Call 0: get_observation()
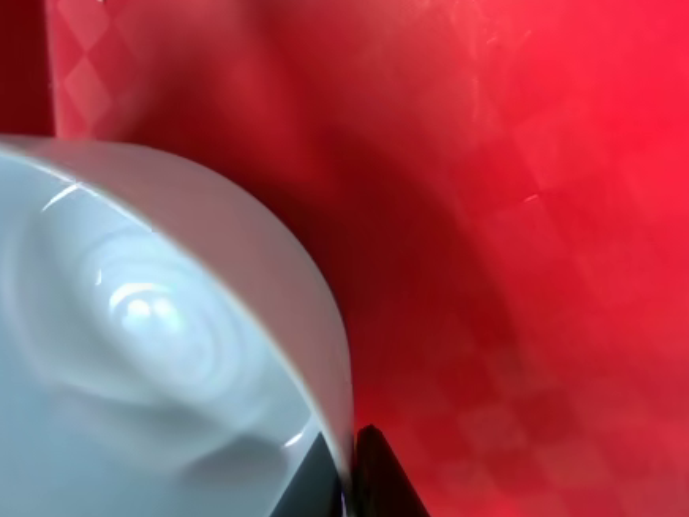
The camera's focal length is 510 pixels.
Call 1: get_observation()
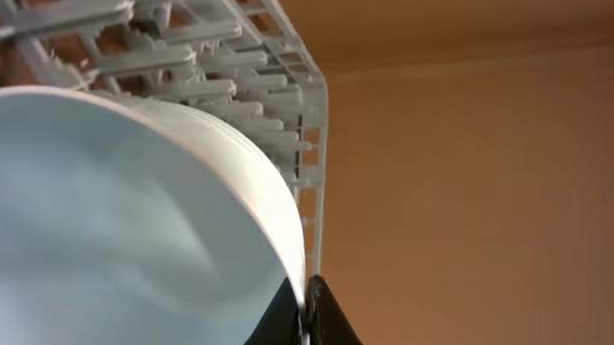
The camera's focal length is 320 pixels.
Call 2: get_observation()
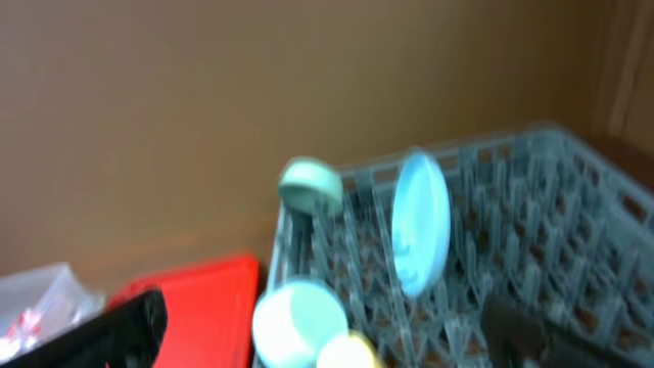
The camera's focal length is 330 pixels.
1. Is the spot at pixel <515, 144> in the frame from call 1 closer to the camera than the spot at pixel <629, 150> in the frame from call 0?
no
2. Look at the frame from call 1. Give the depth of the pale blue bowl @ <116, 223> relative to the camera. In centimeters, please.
about 13.2 cm
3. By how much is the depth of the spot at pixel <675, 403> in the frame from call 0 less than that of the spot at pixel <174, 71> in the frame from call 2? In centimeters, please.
47.3 cm
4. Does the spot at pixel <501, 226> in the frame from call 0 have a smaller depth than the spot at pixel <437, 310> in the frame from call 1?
yes
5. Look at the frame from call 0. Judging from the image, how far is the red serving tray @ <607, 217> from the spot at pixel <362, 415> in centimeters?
about 7.3 cm
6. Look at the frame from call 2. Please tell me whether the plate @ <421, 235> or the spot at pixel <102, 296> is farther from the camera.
the spot at pixel <102, 296>
